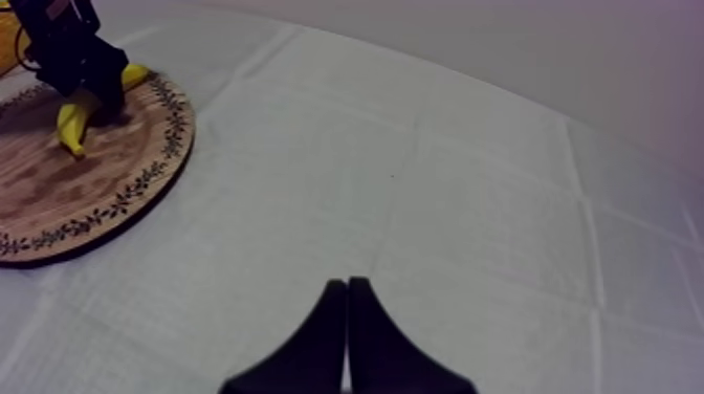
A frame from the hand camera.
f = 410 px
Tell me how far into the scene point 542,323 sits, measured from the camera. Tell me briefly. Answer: Point 542,323 appears at a camera distance of 31 centimetres.
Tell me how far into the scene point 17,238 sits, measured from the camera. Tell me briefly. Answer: Point 17,238 appears at a camera distance of 24 centimetres.
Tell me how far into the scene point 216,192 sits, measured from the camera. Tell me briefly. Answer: Point 216,192 appears at a camera distance of 33 centimetres.
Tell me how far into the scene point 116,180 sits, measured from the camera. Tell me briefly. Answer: Point 116,180 appears at a camera distance of 31 centimetres.
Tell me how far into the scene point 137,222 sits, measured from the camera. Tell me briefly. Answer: Point 137,222 appears at a camera distance of 29 centimetres.
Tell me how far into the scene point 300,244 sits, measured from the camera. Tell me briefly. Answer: Point 300,244 appears at a camera distance of 32 centimetres.
